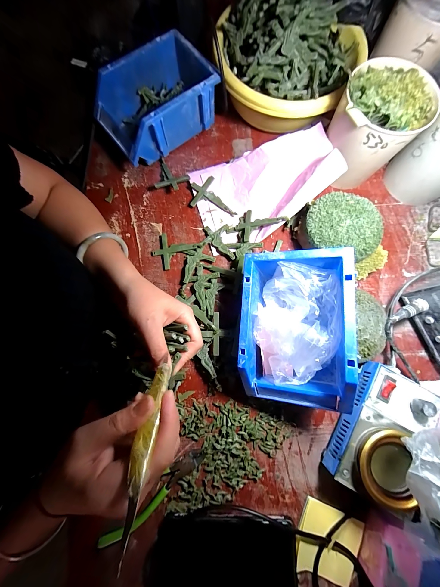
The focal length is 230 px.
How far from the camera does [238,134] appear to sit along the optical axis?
406 mm

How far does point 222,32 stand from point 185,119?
14.0cm

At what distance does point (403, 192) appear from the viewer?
366 millimetres

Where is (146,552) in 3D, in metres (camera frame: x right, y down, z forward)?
(-0.093, 0.324, 0.282)

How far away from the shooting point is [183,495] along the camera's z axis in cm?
29.4

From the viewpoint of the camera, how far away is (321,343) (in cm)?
23.8

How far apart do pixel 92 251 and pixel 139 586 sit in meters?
0.414

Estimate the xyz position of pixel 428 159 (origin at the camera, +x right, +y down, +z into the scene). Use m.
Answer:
(0.289, -0.185, 0.312)

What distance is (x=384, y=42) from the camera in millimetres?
365

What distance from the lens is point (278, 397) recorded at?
28.3cm

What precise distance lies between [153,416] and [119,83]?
18.57 inches

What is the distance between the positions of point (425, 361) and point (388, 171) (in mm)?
311

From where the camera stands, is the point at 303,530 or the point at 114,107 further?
the point at 114,107

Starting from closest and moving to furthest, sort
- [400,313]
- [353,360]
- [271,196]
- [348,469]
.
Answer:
[353,360], [348,469], [400,313], [271,196]

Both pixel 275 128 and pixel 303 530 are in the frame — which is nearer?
pixel 303 530

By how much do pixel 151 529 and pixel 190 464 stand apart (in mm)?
96

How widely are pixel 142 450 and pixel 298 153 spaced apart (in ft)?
1.367

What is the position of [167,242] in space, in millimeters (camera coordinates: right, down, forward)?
(-84, -81, 361)

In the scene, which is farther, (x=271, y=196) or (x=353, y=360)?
(x=271, y=196)

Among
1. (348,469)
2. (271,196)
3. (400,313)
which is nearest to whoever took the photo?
(348,469)

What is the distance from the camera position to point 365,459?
256 mm

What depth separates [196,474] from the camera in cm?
30.2

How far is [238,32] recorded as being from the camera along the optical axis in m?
0.319
